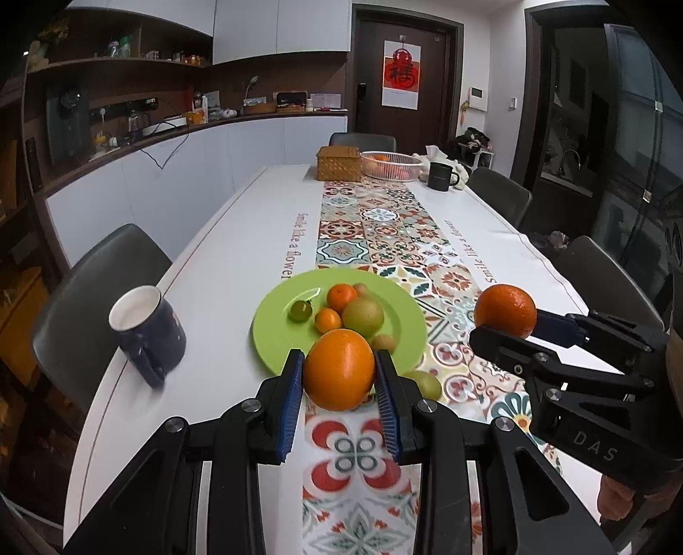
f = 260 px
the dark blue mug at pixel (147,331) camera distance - 23 centimeters.
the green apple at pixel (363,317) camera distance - 30 centimeters.
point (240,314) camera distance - 35 centimeters.
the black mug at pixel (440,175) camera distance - 82 centimeters.
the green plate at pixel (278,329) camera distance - 32 centimeters.
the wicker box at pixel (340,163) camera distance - 82 centimeters.
